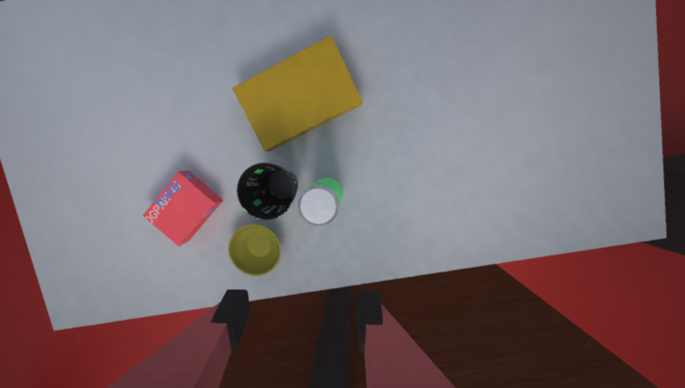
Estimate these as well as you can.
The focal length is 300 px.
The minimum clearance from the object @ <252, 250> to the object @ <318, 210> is 0.081 m.
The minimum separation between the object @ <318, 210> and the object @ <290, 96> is 0.079 m.
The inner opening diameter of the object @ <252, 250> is 0.083 m.
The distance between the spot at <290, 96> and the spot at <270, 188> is 0.155 m.
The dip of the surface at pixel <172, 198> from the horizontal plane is 0 degrees.
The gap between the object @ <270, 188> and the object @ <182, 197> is 0.078 m.
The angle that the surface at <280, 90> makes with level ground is 0 degrees.
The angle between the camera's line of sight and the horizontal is 82 degrees.
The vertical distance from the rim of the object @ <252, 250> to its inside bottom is 0.024 m.
